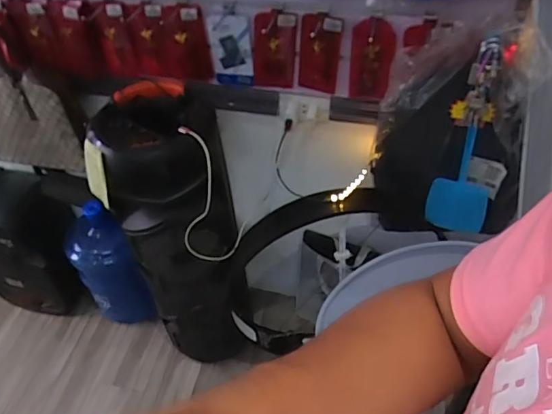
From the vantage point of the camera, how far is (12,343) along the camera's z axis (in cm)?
155.2

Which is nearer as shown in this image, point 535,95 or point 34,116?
point 535,95

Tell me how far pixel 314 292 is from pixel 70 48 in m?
0.919

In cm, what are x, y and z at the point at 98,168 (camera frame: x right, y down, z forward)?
(-34.0, -7.3, 89.8)

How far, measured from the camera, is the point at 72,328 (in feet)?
5.161

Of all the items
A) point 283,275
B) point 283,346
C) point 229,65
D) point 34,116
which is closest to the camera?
point 229,65

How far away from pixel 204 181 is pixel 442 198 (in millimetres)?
546

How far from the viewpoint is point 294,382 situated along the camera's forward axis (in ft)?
0.953

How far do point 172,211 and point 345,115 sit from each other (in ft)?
1.389

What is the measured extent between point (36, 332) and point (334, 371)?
5.100 ft

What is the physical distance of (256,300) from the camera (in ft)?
5.369

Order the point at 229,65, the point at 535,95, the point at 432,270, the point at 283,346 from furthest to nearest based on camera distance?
the point at 283,346 → the point at 432,270 → the point at 229,65 → the point at 535,95

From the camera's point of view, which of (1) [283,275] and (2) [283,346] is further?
(1) [283,275]

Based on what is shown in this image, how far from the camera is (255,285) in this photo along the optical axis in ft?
5.290

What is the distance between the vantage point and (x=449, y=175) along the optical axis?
1038mm

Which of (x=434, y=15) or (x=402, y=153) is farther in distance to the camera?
(x=402, y=153)

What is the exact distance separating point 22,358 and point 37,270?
1.205ft

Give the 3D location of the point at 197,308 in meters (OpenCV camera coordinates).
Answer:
(-0.210, 0.273, 1.255)

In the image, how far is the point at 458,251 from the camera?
1.104m

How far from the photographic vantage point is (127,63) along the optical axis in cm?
99.8

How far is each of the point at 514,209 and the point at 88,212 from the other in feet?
3.583

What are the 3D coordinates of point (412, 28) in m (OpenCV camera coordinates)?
(0.255, -0.334, 0.897)

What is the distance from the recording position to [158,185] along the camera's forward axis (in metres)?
0.921
